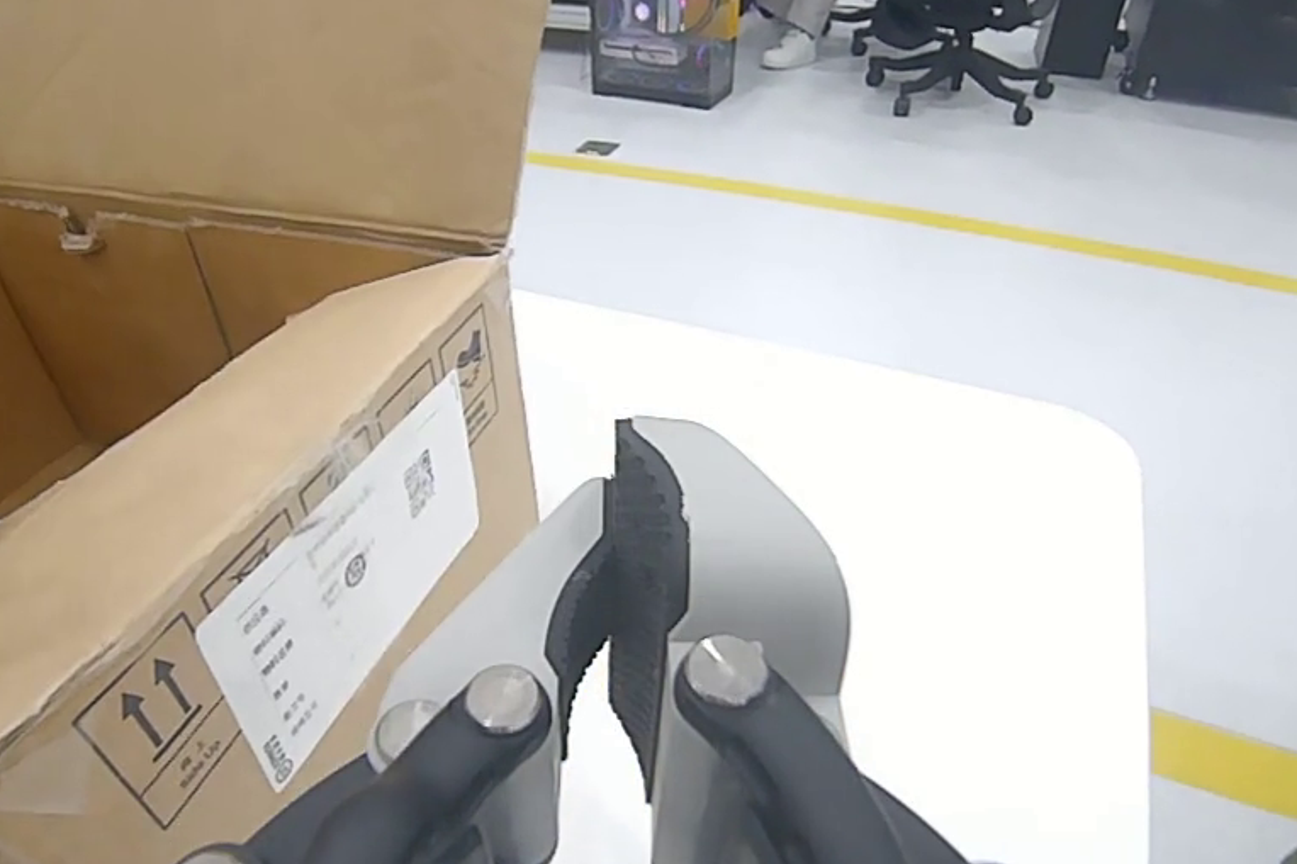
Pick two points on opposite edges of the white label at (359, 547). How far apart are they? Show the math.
Physical size ≈ 12.3 cm
Edge pixels: (234, 717), (461, 410)
Apparent size = √((461 − 234)² + (717 − 410)²) = 382 px
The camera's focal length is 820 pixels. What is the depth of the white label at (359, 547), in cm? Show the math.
Depth = focal length × physical size ÷ apparent size = 820 × 12.3 ÷ 382 = 26.4 cm
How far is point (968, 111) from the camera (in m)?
2.773
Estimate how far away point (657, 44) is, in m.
2.777
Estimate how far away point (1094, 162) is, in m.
2.434
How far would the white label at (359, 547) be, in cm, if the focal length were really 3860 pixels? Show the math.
Depth = focal length × physical size ÷ apparent size = 3860 × 12.3 ÷ 382 = 124.3 cm
